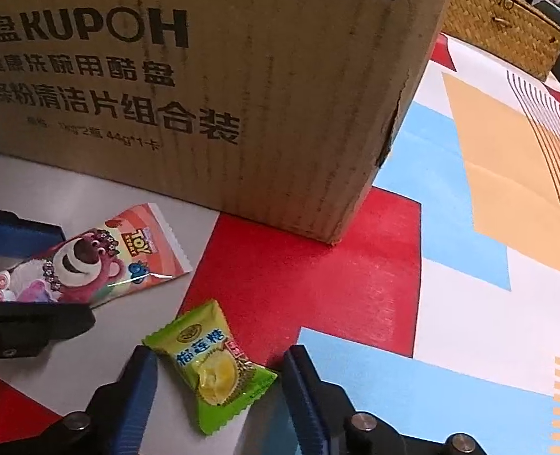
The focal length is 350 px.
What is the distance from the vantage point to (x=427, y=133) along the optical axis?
0.218m

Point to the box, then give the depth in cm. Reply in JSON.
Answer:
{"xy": [192, 66], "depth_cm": 9.1}

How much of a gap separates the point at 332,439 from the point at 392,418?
5.9 cm

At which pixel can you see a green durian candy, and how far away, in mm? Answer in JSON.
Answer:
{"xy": [212, 364], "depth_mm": 104}

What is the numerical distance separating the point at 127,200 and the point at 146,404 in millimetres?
93

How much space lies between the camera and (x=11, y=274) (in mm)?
109

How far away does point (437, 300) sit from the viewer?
0.485ft

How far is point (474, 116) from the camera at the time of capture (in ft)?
0.816

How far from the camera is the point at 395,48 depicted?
73mm

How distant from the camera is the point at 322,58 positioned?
0.081m

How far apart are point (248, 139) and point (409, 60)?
0.185 ft

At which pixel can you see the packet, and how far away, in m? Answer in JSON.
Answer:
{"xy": [100, 261], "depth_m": 0.122}

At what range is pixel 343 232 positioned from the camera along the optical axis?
0.144 metres

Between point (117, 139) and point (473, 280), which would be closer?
point (117, 139)

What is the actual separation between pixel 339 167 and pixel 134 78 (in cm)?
7.1

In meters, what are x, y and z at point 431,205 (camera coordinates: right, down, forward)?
(0.083, -0.013, 0.180)

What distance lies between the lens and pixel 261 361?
0.399 ft

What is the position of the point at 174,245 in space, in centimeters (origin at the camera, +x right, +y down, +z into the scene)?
(-4.3, 0.7, 14.0)

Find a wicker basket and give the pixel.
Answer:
(501, 20)

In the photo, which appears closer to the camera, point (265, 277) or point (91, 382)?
point (91, 382)

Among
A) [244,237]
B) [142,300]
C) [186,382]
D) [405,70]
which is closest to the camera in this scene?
[405,70]
